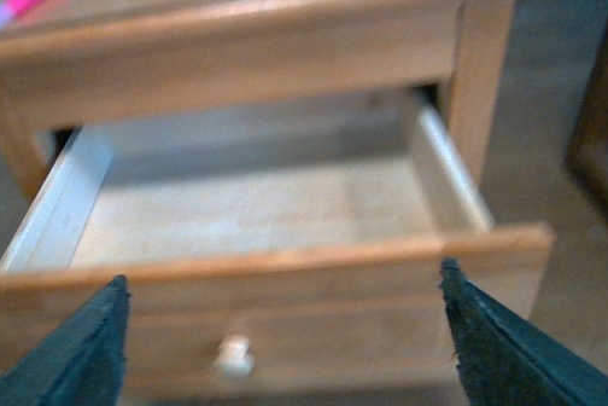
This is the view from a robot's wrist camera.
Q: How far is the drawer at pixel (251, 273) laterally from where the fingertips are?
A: left: 0.2 cm
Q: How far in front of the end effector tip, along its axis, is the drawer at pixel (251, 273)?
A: 13.1 cm
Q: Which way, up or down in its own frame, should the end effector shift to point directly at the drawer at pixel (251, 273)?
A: down
